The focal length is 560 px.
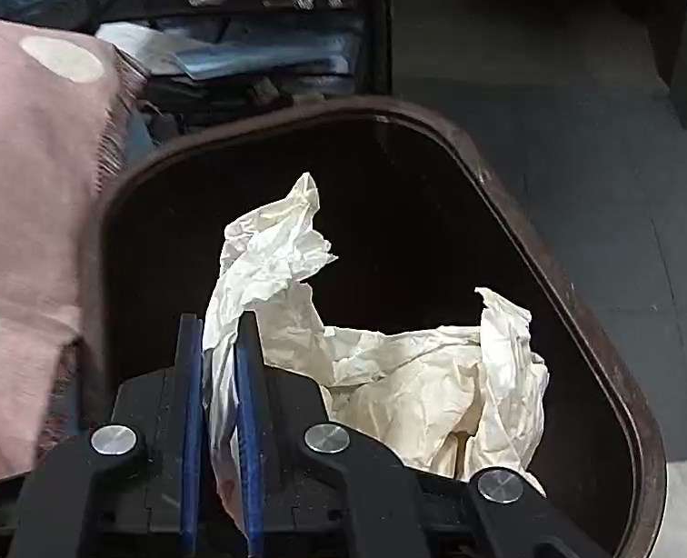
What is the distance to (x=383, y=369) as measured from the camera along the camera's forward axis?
0.517 ft

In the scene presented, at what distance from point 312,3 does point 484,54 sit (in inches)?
47.68

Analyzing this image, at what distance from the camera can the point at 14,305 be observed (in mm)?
196

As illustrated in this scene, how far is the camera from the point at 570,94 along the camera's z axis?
1.442 m

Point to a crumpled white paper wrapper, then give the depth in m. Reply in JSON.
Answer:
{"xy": [397, 370], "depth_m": 0.158}

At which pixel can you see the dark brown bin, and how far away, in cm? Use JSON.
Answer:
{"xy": [633, 407], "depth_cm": 19.4}

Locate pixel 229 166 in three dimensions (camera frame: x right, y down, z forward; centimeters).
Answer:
(-6.7, -6.6, 32.2)

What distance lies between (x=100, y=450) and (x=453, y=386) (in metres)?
0.106

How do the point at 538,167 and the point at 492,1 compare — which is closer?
the point at 538,167

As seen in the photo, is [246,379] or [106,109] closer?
[246,379]

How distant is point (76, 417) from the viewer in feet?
0.637

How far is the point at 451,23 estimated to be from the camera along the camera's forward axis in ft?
5.752

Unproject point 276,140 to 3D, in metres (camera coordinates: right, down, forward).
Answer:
(-0.038, -0.081, 0.322)

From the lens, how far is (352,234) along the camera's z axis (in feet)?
1.243

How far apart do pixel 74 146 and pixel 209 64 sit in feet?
1.199

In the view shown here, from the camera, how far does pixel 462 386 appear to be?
0.156 meters

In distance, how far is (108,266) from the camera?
0.846 ft

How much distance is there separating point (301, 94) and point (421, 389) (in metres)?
0.581
